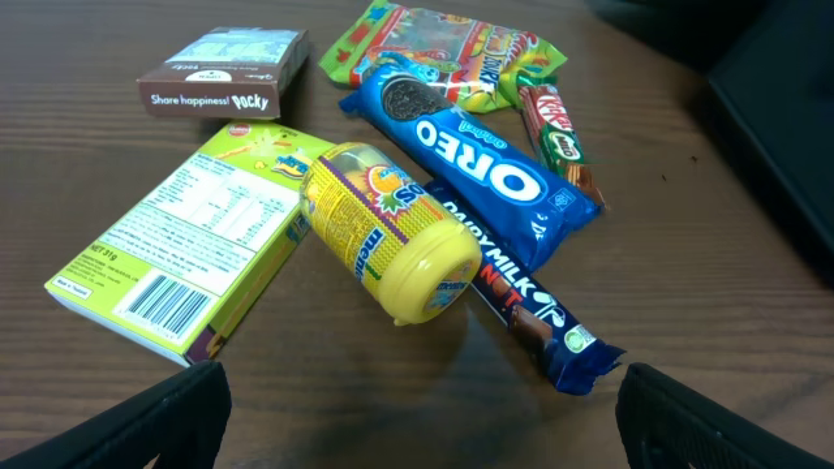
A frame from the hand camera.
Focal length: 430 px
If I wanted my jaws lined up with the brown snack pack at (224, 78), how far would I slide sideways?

11.3 centimeters left

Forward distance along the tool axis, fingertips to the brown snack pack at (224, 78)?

18.7 centimeters

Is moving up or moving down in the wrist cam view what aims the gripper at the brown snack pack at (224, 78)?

up

